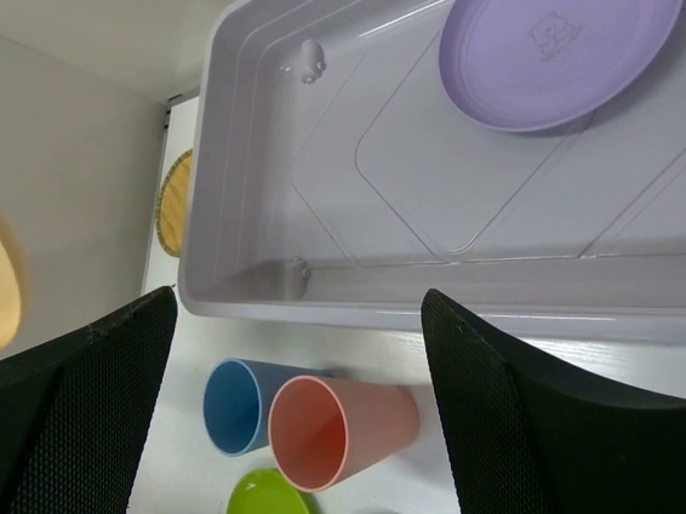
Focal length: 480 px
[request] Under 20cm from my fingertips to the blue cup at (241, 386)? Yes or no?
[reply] no
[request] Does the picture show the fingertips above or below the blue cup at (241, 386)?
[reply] above
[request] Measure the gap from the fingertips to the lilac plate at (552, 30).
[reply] 16.0in
